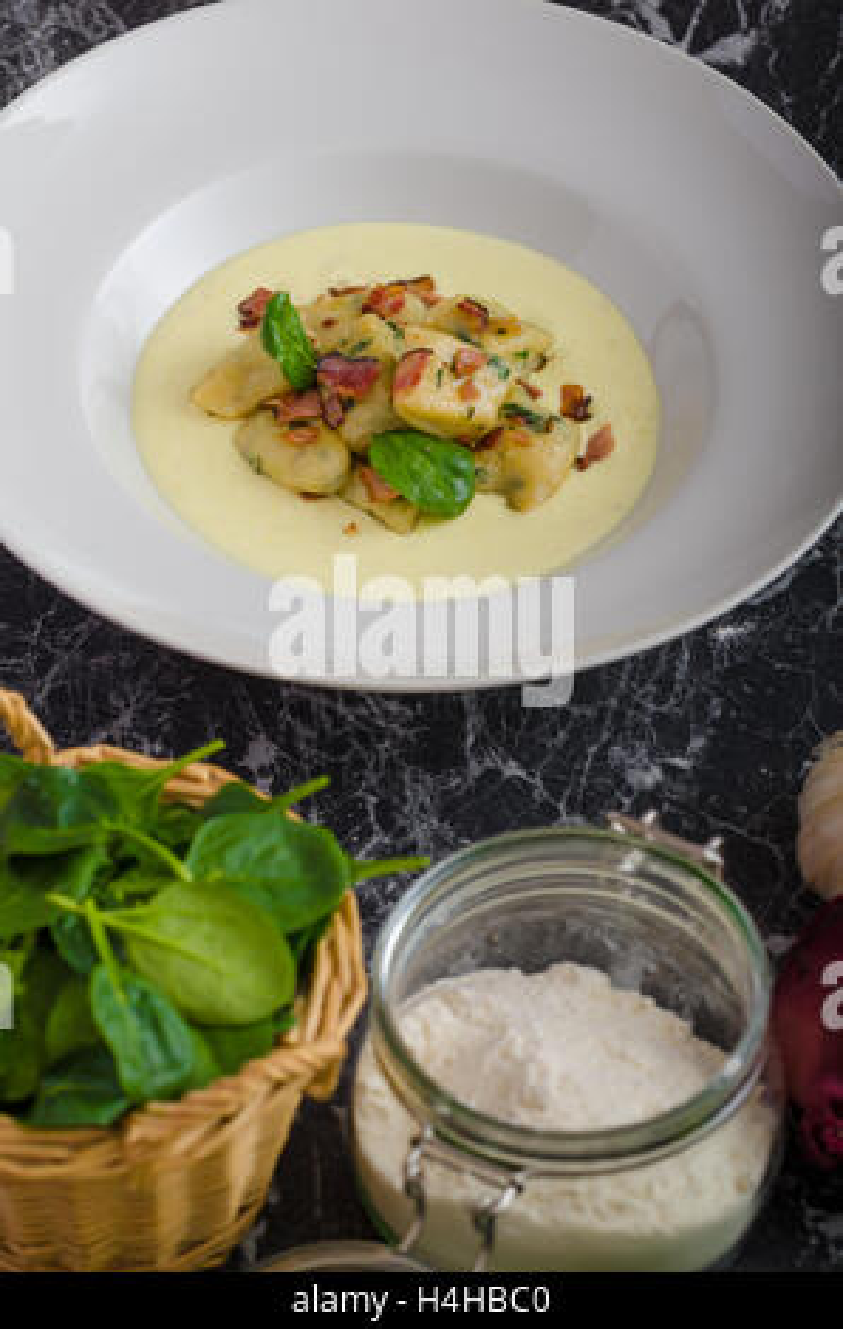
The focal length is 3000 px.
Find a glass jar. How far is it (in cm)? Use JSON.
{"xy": [575, 1172], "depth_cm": 72.0}
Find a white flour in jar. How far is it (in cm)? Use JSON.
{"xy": [564, 1090], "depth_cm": 75.6}
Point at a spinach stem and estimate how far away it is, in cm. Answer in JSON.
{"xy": [131, 931], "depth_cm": 71.2}
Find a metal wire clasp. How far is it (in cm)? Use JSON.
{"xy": [462, 1166], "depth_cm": 73.3}
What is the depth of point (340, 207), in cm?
111.0
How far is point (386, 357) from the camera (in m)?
1.000
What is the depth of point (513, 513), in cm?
99.4
